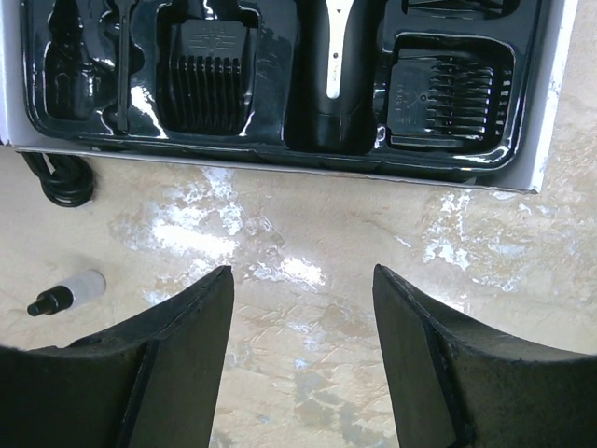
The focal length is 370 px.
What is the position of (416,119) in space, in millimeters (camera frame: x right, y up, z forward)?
(56, 55, 184)

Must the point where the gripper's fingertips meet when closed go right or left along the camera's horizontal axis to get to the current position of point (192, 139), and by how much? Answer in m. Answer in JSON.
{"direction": "left", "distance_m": 0.057}

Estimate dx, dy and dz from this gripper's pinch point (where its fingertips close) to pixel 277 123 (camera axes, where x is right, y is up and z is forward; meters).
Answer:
(-0.013, 0.071, 0.035)

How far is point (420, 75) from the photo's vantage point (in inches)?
7.13

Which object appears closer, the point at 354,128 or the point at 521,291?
the point at 354,128

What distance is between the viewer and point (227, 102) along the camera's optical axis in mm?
191

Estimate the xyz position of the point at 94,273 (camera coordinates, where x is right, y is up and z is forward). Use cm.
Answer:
(-15.3, -3.2, 26.3)

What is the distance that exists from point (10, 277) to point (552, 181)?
1.261 ft

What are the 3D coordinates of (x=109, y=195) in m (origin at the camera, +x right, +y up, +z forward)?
(-0.138, 0.024, 0.255)

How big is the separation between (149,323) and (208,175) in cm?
17.2

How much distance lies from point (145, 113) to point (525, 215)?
0.231m

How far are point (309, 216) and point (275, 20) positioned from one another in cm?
11.5

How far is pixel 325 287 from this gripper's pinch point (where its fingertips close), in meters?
0.104

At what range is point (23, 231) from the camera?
0.875 ft

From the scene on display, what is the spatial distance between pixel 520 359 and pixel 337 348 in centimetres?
21.8

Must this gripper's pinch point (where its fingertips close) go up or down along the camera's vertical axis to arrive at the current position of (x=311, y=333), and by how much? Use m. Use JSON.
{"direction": "down", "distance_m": 0.055}

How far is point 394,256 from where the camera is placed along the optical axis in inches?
9.50

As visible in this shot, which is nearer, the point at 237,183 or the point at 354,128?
the point at 354,128

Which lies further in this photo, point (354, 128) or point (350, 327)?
point (350, 327)

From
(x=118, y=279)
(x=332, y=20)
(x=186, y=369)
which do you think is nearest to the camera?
(x=186, y=369)

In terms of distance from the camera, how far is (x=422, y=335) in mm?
86

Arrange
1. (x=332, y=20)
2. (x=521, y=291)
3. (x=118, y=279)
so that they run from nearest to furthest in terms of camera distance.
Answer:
1. (x=332, y=20)
2. (x=521, y=291)
3. (x=118, y=279)

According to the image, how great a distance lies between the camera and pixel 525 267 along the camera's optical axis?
0.766 feet

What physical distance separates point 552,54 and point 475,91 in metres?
0.034

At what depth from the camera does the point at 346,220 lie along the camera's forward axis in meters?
0.241

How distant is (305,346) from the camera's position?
0.258m

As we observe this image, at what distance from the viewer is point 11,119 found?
0.190m
